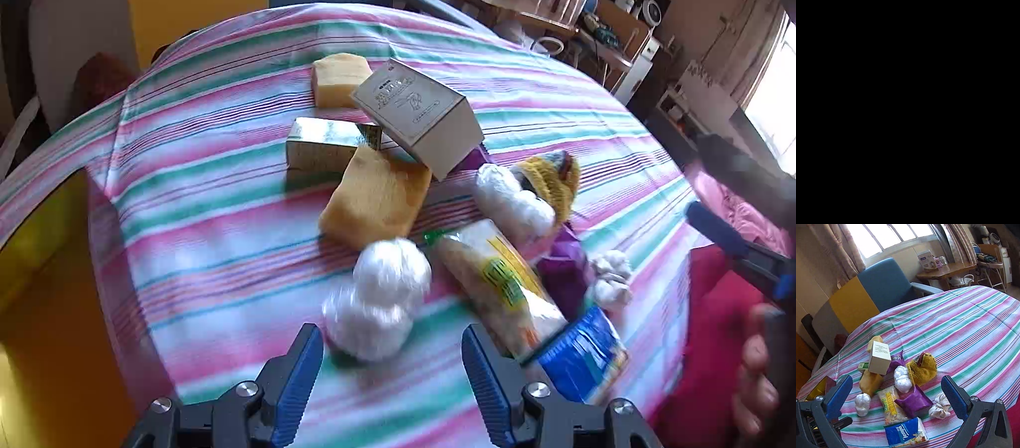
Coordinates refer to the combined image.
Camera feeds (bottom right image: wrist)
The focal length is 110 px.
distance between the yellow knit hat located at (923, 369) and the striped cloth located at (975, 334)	18.3cm
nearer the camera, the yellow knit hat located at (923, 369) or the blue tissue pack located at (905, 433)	The blue tissue pack
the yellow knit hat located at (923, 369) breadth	6.7cm
